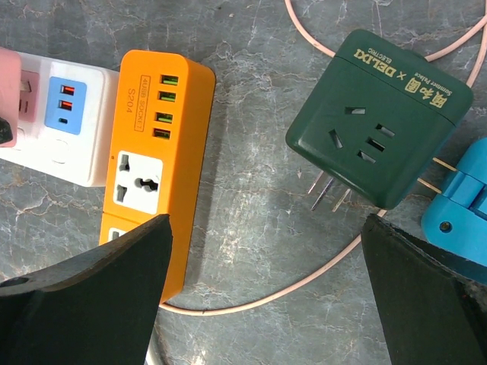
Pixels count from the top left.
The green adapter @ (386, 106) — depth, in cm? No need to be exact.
About 13 cm.

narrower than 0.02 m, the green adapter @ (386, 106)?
No.

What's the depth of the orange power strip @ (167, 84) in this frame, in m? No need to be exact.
Close to 0.19 m.

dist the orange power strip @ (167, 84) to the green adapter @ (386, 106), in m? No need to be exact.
My estimate is 0.12 m.

